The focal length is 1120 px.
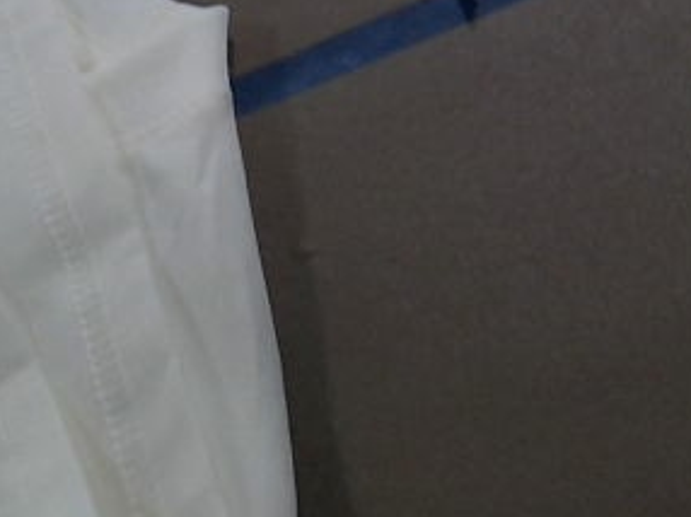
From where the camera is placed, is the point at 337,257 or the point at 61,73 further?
the point at 61,73

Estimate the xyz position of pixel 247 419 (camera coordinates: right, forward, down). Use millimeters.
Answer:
(-19, 222, 32)

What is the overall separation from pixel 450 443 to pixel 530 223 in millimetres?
47

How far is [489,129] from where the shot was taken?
237mm

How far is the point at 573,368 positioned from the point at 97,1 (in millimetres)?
140

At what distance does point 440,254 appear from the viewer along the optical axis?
0.23 metres

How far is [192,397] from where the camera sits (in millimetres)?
224

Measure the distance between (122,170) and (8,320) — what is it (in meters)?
0.04

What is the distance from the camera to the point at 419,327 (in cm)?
22.6

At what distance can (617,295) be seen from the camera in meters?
0.22

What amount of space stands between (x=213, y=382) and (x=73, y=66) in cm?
8.6

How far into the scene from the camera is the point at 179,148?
244mm

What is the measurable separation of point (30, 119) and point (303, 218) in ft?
0.23

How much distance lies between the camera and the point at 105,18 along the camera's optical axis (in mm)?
263

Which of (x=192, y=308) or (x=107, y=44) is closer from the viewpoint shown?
(x=192, y=308)

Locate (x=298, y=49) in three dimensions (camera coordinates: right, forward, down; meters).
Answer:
(-0.011, 0.255, -0.047)

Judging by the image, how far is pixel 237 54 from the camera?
0.847 ft

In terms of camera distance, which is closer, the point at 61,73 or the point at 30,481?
the point at 30,481

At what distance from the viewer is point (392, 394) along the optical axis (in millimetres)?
222

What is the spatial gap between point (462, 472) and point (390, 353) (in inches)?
1.07

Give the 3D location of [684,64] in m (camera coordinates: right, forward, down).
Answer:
(0.066, 0.232, -0.038)
